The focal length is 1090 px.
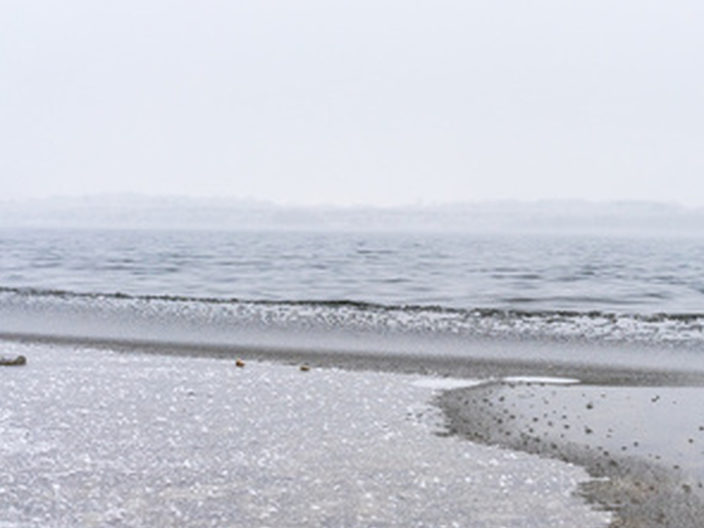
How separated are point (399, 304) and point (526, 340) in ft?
14.3

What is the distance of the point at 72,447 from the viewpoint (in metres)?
5.75

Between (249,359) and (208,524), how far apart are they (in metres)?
5.77

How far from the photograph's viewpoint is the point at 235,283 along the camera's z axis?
70.0 ft

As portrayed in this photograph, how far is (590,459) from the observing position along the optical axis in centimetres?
538

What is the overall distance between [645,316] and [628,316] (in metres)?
0.21

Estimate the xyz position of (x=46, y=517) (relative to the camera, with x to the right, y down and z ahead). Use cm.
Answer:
(-117, 98, 444)

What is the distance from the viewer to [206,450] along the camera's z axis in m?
5.66

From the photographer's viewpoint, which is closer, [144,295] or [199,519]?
[199,519]

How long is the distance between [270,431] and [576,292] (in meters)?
12.6

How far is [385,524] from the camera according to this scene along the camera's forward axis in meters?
4.23

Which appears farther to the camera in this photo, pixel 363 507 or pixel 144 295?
pixel 144 295

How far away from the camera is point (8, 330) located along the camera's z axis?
12.9 metres

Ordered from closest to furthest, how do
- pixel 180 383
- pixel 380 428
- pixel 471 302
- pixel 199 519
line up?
pixel 199 519
pixel 380 428
pixel 180 383
pixel 471 302

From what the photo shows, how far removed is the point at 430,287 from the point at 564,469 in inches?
561

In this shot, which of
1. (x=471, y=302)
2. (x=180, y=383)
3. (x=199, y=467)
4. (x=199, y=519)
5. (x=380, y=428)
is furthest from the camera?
(x=471, y=302)

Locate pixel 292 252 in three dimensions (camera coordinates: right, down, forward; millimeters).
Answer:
(-1958, -413, 37161)

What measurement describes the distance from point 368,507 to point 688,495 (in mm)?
1382

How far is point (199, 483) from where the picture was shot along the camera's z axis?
494cm

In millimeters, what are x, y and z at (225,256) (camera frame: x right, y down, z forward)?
(-3796, -233, 33819)

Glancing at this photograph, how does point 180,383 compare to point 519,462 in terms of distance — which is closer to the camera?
point 519,462

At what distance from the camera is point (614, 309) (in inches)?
591

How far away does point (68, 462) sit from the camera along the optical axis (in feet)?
17.8
